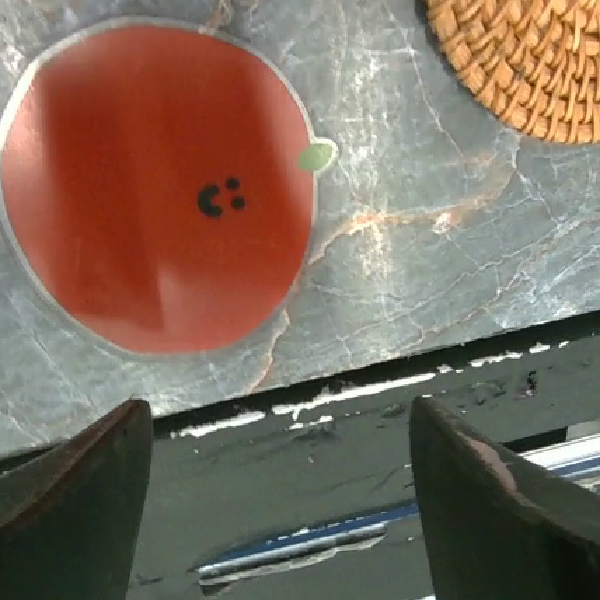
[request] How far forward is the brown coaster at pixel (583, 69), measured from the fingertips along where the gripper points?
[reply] The brown coaster at pixel (583, 69) is 64 millimetres ahead.
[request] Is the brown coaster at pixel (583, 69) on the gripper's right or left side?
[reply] Looks like right.
